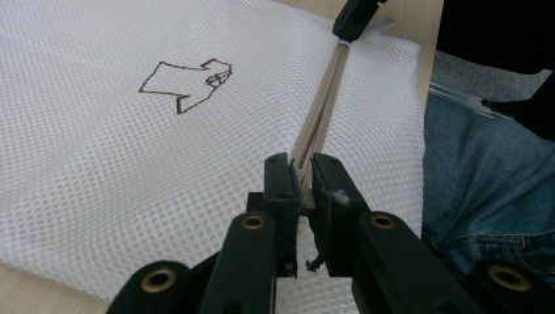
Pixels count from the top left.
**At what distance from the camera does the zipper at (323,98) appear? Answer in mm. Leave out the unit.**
231

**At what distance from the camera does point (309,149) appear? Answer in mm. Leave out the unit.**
205

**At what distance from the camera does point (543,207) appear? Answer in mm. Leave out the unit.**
259

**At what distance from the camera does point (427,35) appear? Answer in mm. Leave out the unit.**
308

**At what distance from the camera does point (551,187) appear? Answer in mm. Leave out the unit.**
272

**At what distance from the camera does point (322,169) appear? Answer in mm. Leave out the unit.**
94

